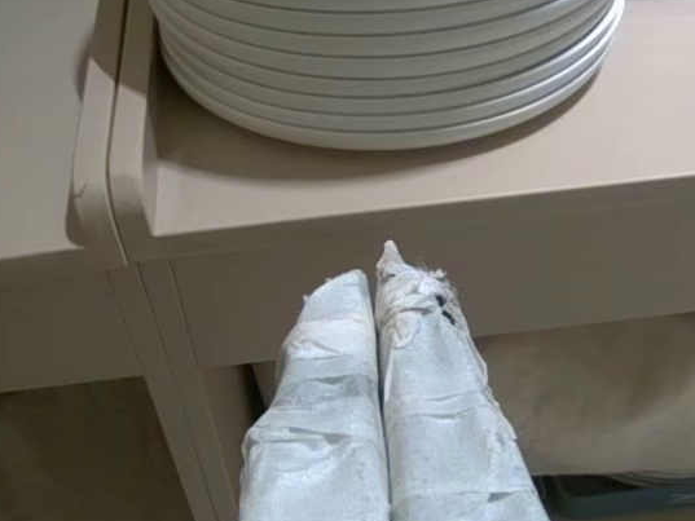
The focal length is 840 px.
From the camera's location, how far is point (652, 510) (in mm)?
773

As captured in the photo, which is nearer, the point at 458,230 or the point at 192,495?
the point at 458,230

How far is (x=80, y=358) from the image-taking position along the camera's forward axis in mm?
406

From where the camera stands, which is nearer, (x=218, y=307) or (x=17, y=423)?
(x=218, y=307)

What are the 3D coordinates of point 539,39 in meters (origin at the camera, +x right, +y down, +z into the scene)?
(0.078, -0.091, 0.358)

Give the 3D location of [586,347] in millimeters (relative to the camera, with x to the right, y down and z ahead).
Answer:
(174, 65, 618)

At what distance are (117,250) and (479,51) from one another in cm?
17.0

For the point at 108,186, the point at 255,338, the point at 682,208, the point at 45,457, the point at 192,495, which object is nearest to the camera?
the point at 108,186

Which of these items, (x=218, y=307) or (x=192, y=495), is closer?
(x=218, y=307)

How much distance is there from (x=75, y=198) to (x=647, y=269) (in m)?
0.26

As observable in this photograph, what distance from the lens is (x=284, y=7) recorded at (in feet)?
1.09

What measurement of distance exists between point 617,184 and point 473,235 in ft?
0.21

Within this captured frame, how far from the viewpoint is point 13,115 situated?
41.9 centimetres

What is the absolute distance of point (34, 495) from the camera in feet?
2.35

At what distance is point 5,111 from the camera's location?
1.382ft

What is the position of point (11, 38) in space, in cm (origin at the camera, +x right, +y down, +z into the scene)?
(-19.3, -12.6, 47.7)

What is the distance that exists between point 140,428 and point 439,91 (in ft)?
1.67

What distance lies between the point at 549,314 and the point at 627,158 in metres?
0.08

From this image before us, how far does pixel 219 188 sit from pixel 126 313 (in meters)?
0.08

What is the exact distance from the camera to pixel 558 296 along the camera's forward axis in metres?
0.40

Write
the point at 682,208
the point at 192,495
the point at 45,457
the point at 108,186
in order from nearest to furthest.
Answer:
the point at 108,186 < the point at 682,208 < the point at 192,495 < the point at 45,457

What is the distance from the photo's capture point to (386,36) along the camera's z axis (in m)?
0.33

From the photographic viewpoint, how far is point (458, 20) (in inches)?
13.02
